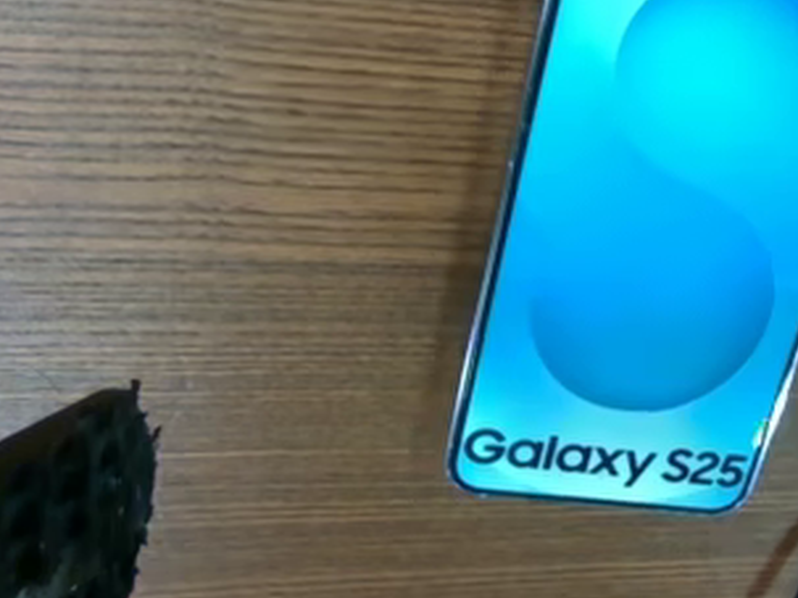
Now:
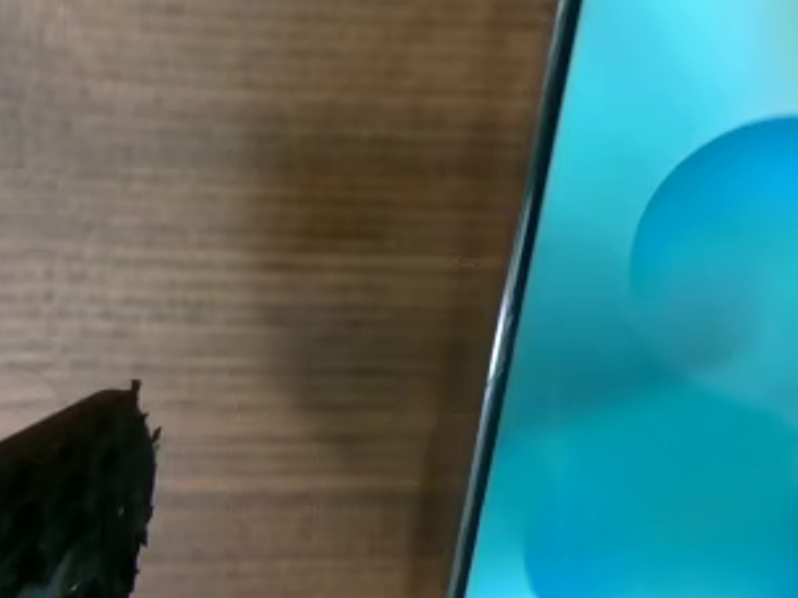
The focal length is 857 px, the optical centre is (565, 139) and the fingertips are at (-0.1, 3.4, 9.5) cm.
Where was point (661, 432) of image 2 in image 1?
[637, 208]
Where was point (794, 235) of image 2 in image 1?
[730, 53]
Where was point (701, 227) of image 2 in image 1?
[667, 44]
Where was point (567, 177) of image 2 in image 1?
[574, 1]
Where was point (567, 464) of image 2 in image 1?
[566, 236]
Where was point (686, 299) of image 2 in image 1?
[656, 98]
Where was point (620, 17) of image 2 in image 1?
out of view
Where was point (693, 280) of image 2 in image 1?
[661, 84]
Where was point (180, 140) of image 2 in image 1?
out of view
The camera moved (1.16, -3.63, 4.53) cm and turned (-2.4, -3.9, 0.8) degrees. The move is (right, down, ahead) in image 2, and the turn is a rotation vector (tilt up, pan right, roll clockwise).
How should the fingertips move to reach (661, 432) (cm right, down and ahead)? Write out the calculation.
In image 1: (637, 208)
Lens distortion: small
With the camera's turn undone = (637, 208) rotated by (2.4, 3.9, -0.8) degrees = (697, 171)
Disparity in y = 171 - 432 = -261 px
Pixels from centre = 171 - 139 = 32 px
Depth = (focal length * move down - pixels from centre * move ahead) / disparity = (857 * (-3.63) - 32 * 4.53) / (-261) = (-3110.91 - 144.96) / (-261) = -3255.87 / (-261) = 12.5 cm
Right of the camera = (x - centre x) * depth / focal length = (661 - 565) * 12.5 / 857 = 1.4 cm
Down from the camera = (y - centre y) * depth / focal length = (432 - 139) * 12.5 / 857 = 4.3 cm
From the fingertips = (right, down, depth) - fingertips = (1.4, 4.3, 12.5) - (-0.1, 3.4, 9.5) = (1.5, 0.9, 3.0) cm
Between the fingers? no
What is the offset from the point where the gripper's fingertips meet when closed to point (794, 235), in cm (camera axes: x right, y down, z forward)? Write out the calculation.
In image 1: (730, 53)
Lens distortion: small
With the camera's turn undone = (730, 53) rotated by (2.4, 3.9, -0.8) degrees = (791, 12)
Disparity in y = 12 - 235 = -223 px
Pixels from centre = 12 - 139 = -127 px
Depth = (focal length * move down - pixels from centre * move ahead) / disparity = (857 * (-3.63) - (-127) * 4.53) / (-223) = (-3110.91 - (-575.31)) / (-223) = -2535.6 / (-223) = 11.4 cm
Right of the camera = (x - centre x) * depth / focal length = (794 - 565) * 11.4 / 857 = 3.0 cm
Down from the camera = (y - centre y) * depth / focal length = (235 - 139) * 11.4 / 857 = 1.3 cm
From the fingertips = (right, down, depth) - fingertips = (3.0, 1.3, 11.4) - (-0.1, 3.4, 9.5) = (3.1, -2.1, 1.9) cm
Between the fingers? no
